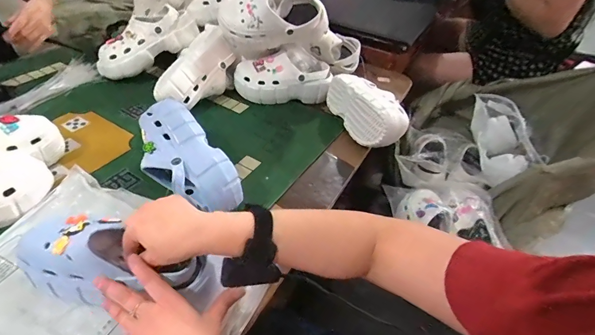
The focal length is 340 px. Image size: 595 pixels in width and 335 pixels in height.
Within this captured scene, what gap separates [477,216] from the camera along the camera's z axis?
837 mm

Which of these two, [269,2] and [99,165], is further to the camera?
[269,2]

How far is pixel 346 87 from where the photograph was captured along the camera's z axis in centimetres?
80.1

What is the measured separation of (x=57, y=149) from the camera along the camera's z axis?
2.183 ft

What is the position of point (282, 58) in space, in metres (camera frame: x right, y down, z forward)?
(-0.038, -0.276, 0.862)

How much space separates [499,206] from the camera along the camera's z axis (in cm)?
82.9

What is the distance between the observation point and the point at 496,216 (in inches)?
32.72

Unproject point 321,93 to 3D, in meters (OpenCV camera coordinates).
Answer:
(0.063, -0.199, 0.909)

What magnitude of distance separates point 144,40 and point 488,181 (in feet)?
3.31

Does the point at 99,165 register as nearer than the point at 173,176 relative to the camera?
No

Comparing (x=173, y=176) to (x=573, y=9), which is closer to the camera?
(x=173, y=176)

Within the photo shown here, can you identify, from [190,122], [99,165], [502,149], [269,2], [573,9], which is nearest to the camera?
[190,122]

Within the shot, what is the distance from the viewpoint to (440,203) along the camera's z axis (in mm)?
896

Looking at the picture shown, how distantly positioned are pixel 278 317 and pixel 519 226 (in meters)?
0.63

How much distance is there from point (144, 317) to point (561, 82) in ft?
4.41

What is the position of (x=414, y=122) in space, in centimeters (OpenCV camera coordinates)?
(46.5, -18.1, 135.3)

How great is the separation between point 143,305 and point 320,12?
0.70m

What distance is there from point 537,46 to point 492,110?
496 millimetres

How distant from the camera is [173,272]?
0.41m

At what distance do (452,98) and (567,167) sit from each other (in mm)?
604

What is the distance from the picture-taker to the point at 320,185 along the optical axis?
2.281 feet

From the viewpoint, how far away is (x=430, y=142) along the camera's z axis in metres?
1.05

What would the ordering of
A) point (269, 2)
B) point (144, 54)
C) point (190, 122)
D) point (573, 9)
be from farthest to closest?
point (573, 9) → point (144, 54) → point (269, 2) → point (190, 122)
